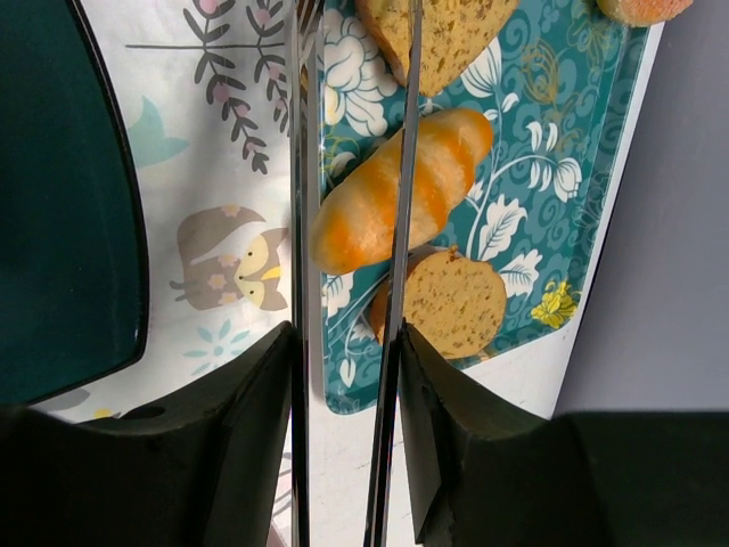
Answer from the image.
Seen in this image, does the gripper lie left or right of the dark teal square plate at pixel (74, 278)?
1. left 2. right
2
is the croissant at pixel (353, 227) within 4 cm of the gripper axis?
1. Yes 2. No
1
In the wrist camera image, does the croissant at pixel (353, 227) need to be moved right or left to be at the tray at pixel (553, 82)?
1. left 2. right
2
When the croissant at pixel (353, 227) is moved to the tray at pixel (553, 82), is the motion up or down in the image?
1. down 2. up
2
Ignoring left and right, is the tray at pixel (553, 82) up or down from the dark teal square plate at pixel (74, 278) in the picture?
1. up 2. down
1
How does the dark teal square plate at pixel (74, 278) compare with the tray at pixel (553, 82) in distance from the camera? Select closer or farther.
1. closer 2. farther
1
